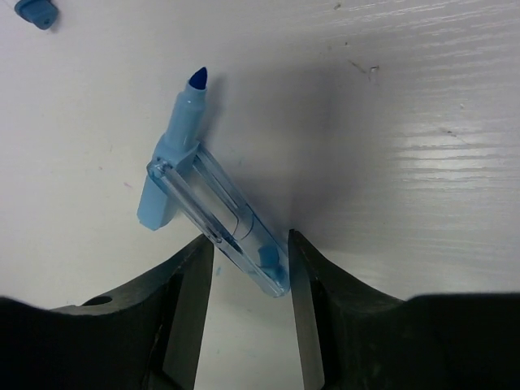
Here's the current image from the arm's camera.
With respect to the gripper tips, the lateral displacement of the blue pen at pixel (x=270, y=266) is 1 cm right.
